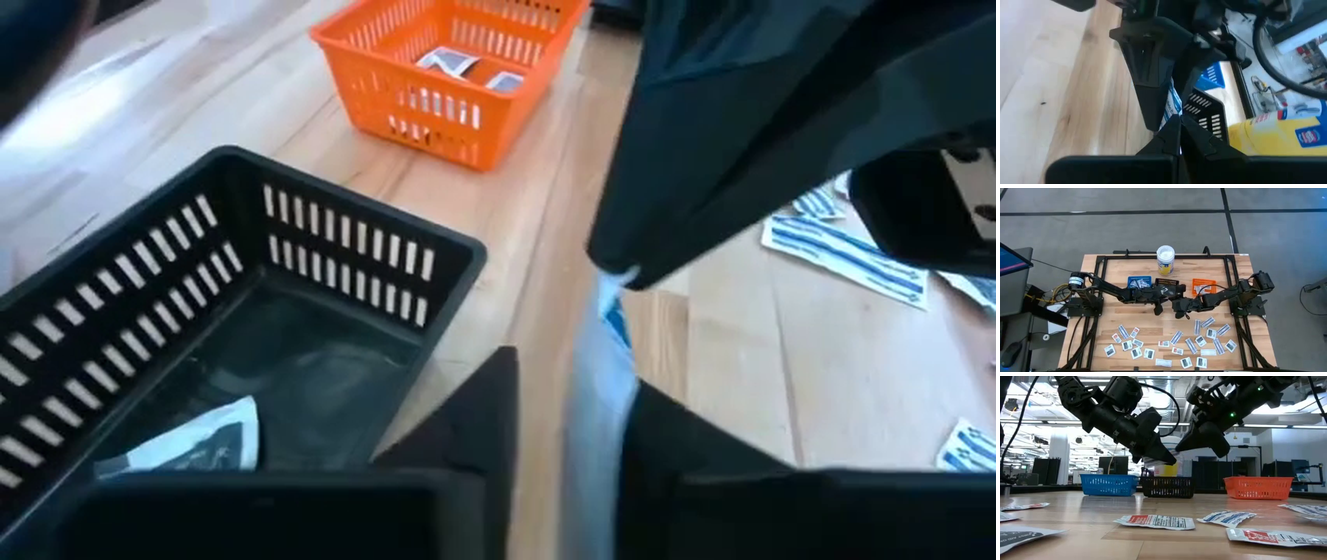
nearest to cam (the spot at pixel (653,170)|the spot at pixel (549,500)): The spot at pixel (653,170).
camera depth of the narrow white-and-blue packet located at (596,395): 8.5 cm.
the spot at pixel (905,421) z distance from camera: 21.7 cm.
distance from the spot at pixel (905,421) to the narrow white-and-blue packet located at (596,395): 21.2 cm.
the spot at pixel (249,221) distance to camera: 20.5 cm.
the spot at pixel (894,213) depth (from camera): 12.2 cm.
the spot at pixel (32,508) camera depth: 15.4 cm.
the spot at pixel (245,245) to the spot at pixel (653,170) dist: 18.4 cm.
